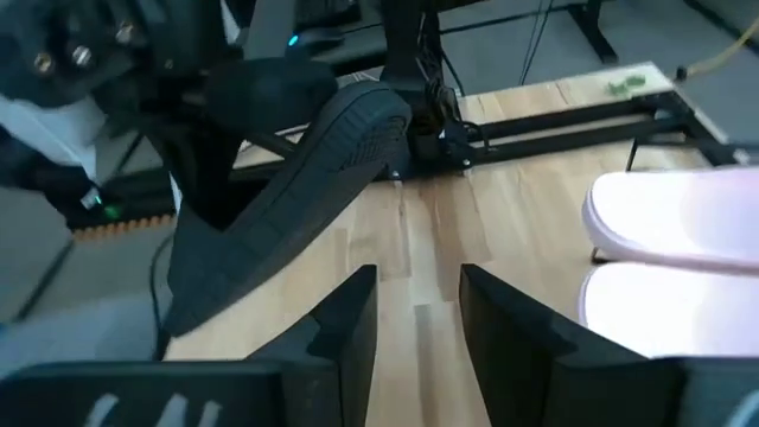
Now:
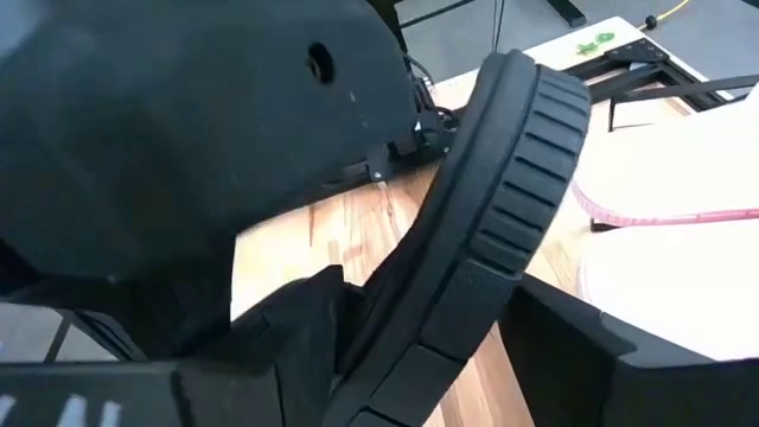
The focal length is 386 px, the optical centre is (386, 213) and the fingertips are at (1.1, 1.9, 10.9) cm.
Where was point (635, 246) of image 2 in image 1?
[632, 279]
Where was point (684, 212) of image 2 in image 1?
[685, 251]
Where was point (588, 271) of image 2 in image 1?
[587, 295]
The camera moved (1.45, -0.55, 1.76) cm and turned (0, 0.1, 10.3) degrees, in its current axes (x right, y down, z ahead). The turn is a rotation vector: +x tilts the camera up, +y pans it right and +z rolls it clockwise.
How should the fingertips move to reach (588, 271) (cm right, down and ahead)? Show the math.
In image 1: (587, 295)
Lens distortion: small
With the camera's turn undone = (587, 295) rotated by (0, -0.1, -10.3) degrees = (598, 258)
Parallax in y = 258 − 271 = -13 px
Pixels from centre = 258 − 213 = 45 px
Depth = (focal length × move down − pixels from centre × move ahead) ÷ parallax = (386 × (-0.55) − 45 × 1.76) ÷ (-13) = (-212.3 − 79.2) ÷ (-13) = -291.5 ÷ (-13) = 22.4 cm
Right of the camera = (x − centre x) × depth ÷ focal length = (588 − 386) × 22.4 ÷ 386 = 11.7 cm
Down from the camera = (y − centre y) × depth ÷ focal length = (271 − 213) × 22.4 ÷ 386 = 3.4 cm
From the fingertips = (right, down, depth) − fingertips = (11.7, 3.4, 22.4) − (1.1, 1.9, 10.9) = (10.6, 1.5, 11.5) cm
Between the fingers? no
